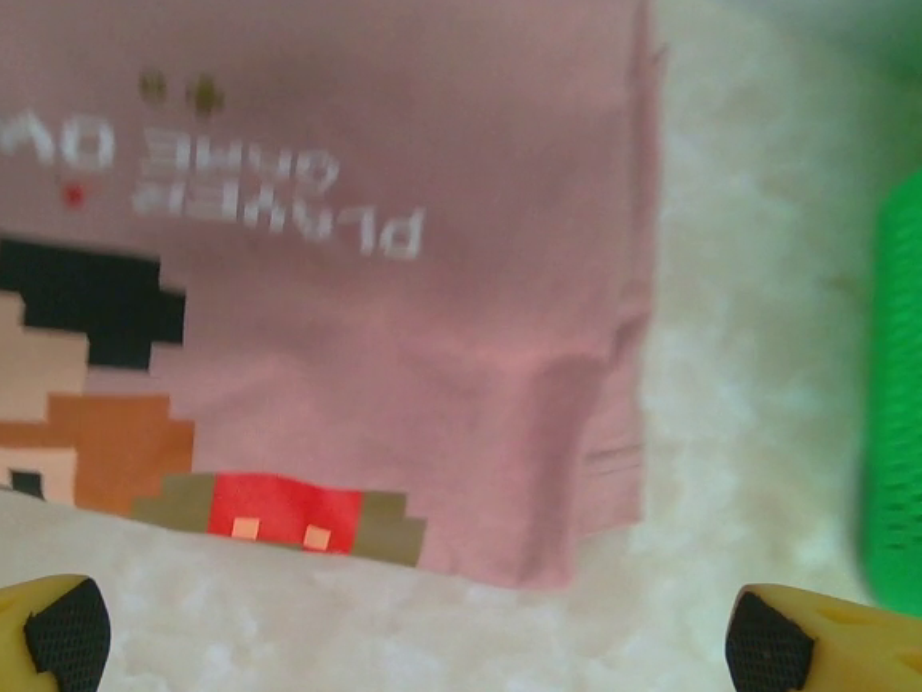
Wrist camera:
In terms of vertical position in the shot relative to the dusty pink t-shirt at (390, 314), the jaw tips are further down.
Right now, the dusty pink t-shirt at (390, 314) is 10.9 centimetres from the gripper tips.
